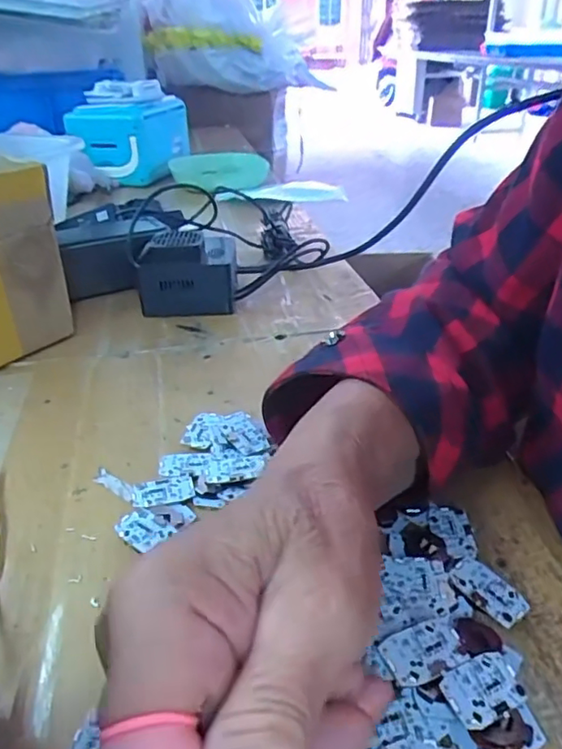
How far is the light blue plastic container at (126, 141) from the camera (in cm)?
87.1
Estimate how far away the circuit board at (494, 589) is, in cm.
23.5
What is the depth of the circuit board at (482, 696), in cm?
19.3
